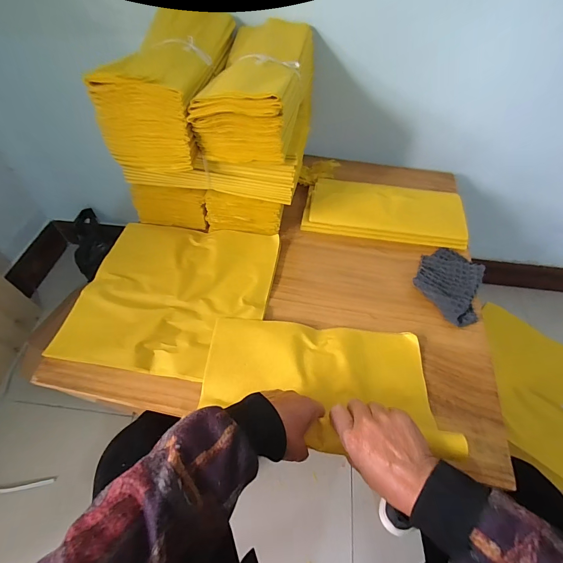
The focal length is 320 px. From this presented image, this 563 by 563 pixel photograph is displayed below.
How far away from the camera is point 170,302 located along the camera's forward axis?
533 mm

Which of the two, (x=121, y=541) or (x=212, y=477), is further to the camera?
(x=212, y=477)

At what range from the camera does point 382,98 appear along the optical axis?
107.1cm

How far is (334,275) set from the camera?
23.08 inches

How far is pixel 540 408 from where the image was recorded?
69.9 centimetres

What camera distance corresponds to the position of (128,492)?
24.7 cm

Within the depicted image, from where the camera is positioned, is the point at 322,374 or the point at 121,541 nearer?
the point at 121,541

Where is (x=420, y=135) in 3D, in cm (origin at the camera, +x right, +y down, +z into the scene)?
(45.4, -47.9, 103.4)

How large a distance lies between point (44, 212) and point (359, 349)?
117.1 centimetres

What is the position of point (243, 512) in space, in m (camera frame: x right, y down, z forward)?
(-0.086, 0.521, 0.713)

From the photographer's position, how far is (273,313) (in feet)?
1.737

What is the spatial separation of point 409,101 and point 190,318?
3.230 feet

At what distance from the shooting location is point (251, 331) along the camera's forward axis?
49.0 cm

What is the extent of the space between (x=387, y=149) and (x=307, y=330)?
0.559m

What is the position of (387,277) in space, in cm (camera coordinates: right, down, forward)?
(19.6, -0.8, 58.3)

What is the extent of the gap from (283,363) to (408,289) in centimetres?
26.9

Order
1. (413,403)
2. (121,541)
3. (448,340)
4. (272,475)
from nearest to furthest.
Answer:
(121,541) < (413,403) < (448,340) < (272,475)

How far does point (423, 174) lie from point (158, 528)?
79.8 cm

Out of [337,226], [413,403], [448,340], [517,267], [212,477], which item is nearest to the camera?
[212,477]

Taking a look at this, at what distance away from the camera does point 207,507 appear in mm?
254

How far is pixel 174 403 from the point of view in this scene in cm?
44.4

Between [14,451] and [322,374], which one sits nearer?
[322,374]

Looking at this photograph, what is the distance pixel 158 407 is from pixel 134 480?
206 mm
